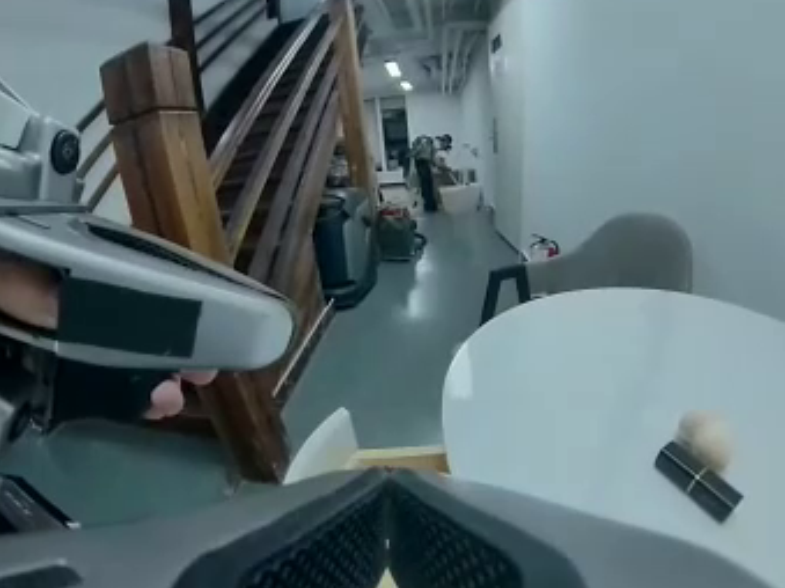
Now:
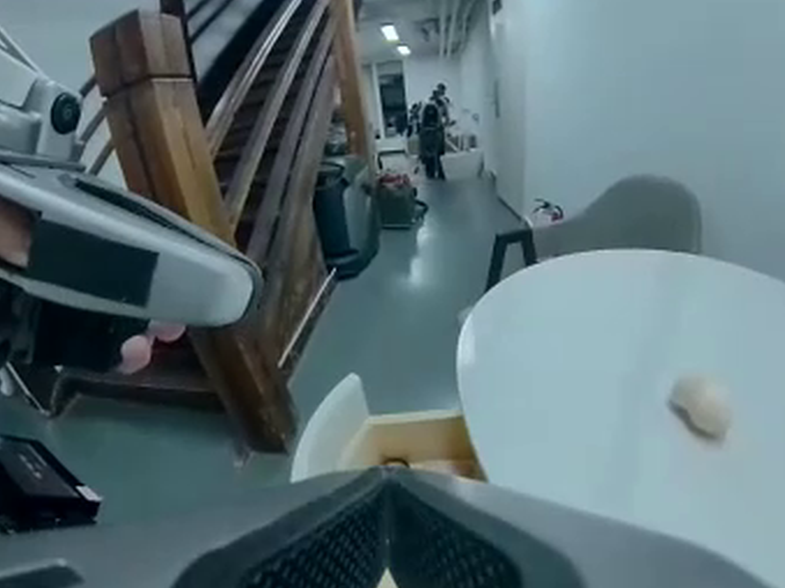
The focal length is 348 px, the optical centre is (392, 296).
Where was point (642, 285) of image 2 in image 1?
[633, 322]
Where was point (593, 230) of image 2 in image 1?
[588, 267]
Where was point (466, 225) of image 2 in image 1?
[464, 258]
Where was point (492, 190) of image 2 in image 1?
[490, 224]
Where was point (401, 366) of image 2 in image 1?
[394, 399]
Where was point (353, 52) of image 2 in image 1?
[356, 87]
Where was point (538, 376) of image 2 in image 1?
[527, 413]
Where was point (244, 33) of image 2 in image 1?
[251, 65]
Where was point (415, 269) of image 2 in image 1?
[413, 301]
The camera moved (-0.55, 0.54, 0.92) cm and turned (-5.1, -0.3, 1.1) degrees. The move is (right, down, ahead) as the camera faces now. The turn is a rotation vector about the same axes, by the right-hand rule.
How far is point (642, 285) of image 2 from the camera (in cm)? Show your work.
In image 1: (633, 322)
Lens distortion: too large to triangulate
Estimated depth ≈ 40.9 cm
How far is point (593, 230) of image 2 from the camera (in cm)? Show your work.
In image 1: (588, 267)
Lens distortion: too large to triangulate
Estimated depth ≈ 87.7 cm
